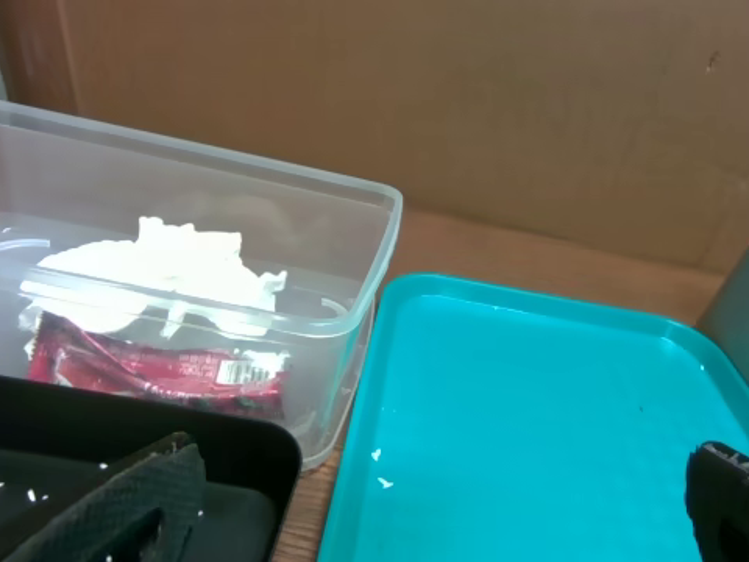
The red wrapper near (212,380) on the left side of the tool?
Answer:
Yes.
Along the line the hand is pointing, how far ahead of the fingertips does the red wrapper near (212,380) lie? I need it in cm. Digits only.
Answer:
12.7
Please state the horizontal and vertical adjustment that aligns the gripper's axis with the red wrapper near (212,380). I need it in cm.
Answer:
left 11.3; down 7.7
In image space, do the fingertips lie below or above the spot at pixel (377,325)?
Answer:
Below.
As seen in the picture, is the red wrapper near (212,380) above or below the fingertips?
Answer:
Above.
